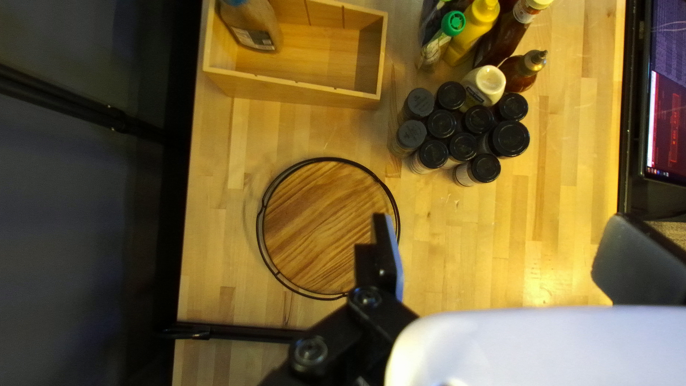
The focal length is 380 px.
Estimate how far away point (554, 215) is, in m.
0.67
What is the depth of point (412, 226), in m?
0.67
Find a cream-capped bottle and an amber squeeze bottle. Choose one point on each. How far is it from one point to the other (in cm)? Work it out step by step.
Cream-capped bottle: pixel (484, 84), depth ≈ 53.7 cm
Amber squeeze bottle: pixel (520, 71), depth ≈ 53.9 cm
Gap in the image plane ≈ 5.6 cm
Depth gap = 53.9 - 53.7 = 0.2 cm
Total distance = √(gap in the image plane² + depth gap²) = √(5.6² + 0.2²) = 5.6 cm
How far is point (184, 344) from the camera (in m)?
0.67
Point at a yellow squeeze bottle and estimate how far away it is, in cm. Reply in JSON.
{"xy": [472, 32], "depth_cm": 56.2}
